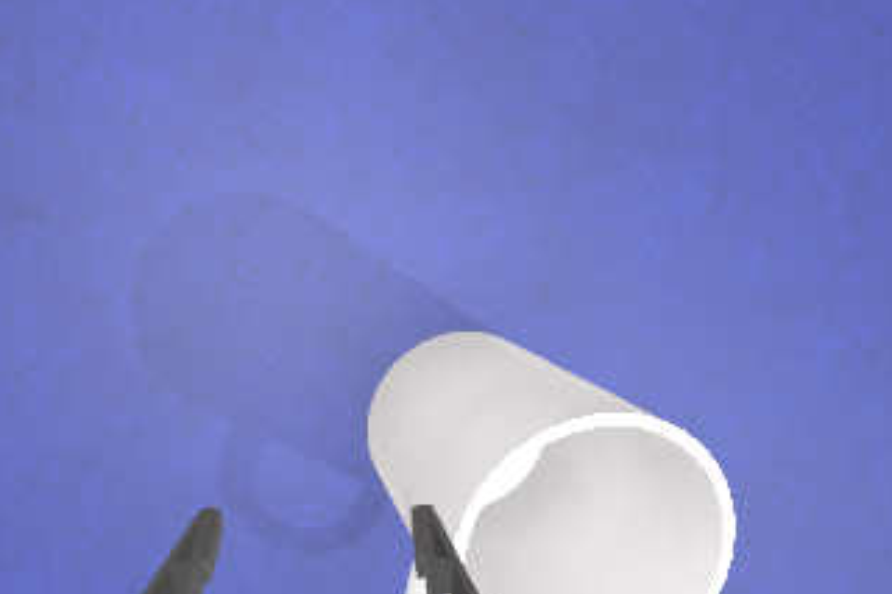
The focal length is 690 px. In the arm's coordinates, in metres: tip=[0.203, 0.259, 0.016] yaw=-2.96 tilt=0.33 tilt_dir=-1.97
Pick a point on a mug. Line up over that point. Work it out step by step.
Mug: pixel (561, 525)
Going straight down, the gripper lands at: (279, 377)
Offset right in the picture ≈ 0.093 m
Offset up in the picture ≈ -0.050 m
Picture right, in the arm's axes = (cos(yaw), sin(yaw)) = (cos(-2.96), sin(-2.96)) = (-0.984, -0.181)
Picture up, in the arm's axes = (-sin(yaw), cos(yaw)) = (0.181, -0.984)
Move = offset right · picture right + offset up · picture up = 0.093 · (-0.984, -0.181) + (-0.050) · (0.181, -0.984) = (-0.101, 0.032) m
Target = tip + move = (0.203, 0.259) + (-0.101, 0.032) = (0.102, 0.291) m
Distance to move = √((-0.101)² + 0.032²) = 0.106 m
Lined up before moving (within 0.02 m)? 0.106 ≥ 0.02, so no
